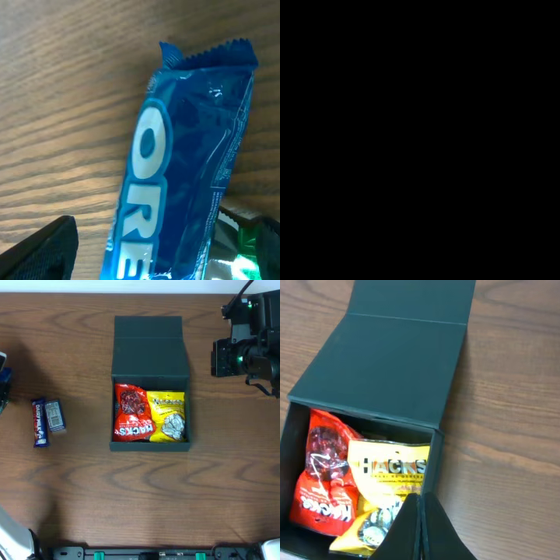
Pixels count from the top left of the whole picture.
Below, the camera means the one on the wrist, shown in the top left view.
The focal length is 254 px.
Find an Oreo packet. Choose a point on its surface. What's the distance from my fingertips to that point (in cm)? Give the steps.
Where the fingertips would meet: at (161, 229), depth ≈ 9.5 cm
Oreo packet: at (185, 156), depth ≈ 9.8 cm
Ahead = object depth - fingertip depth = 9.8 - 9.5 = 0.3 cm
Right of the fingertips ≈ 0.9 cm
Down from the fingertips ≈ -2.8 cm
Distance = √(ahead² + right² + down²) = √(0.3² + 0.9² + (-2.8)²) = 3.0 cm
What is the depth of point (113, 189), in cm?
15.1
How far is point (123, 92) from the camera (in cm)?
14.9
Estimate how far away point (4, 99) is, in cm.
17.5
